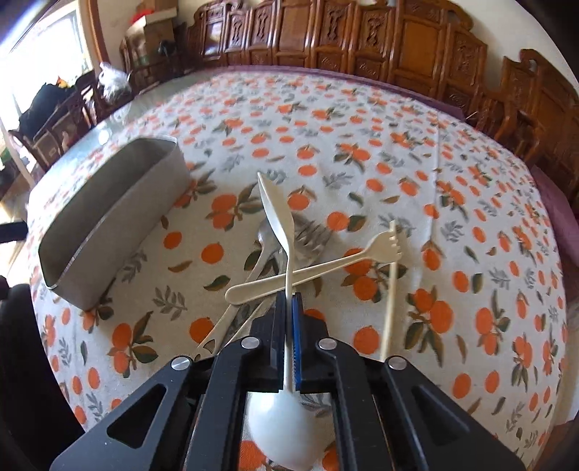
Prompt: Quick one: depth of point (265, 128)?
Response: 304 mm.

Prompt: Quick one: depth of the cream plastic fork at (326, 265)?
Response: 166 mm.

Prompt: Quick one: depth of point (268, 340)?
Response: 83 mm.

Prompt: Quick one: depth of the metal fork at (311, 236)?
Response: 189 mm.

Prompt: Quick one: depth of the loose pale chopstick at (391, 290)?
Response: 157 mm.

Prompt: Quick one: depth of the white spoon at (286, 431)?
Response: 106 mm.

